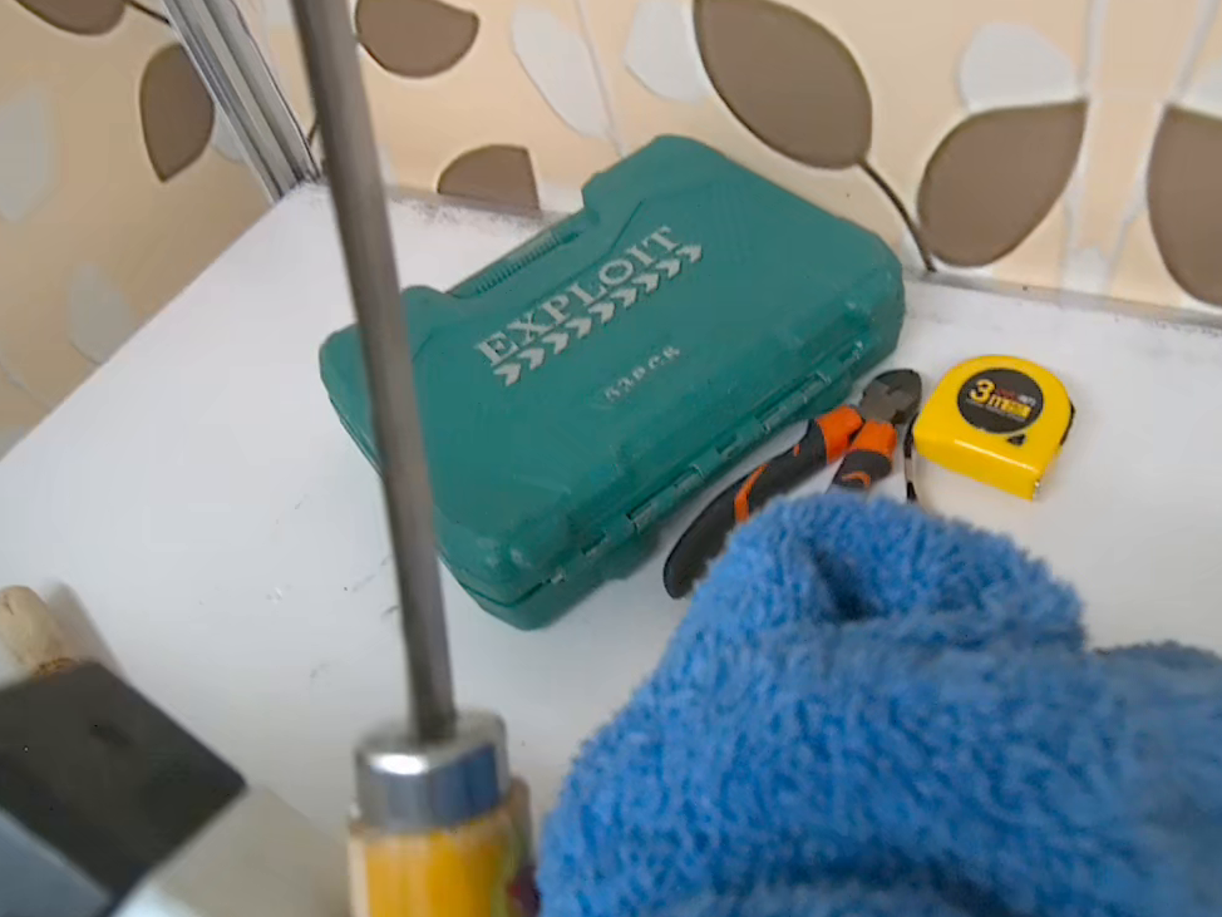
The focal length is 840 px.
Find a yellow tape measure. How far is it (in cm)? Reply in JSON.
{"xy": [990, 422], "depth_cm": 36.2}
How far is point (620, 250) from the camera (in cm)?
43.2
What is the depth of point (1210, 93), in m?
0.362
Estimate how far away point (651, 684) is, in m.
0.079
